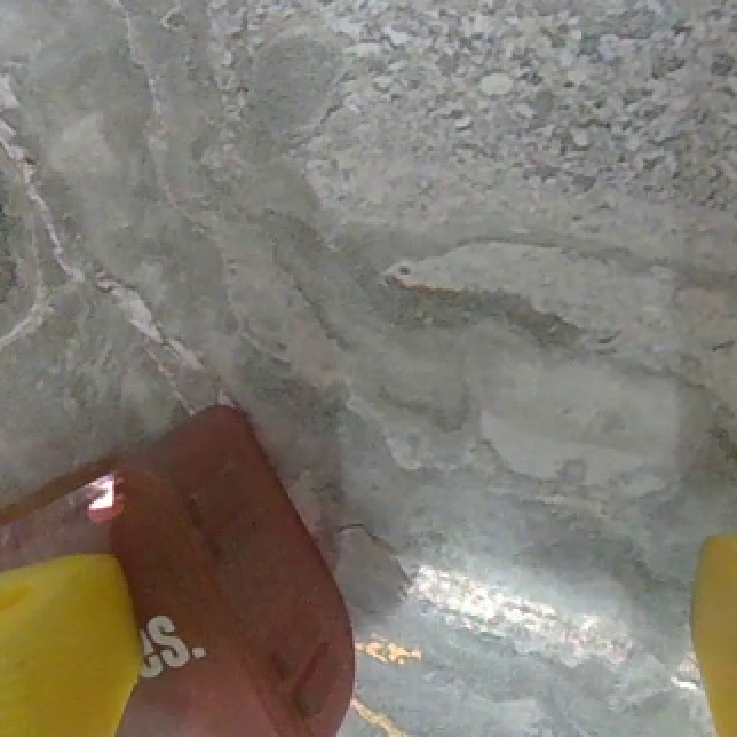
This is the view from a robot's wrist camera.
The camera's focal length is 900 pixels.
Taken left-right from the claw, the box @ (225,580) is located 1.9 cm left.
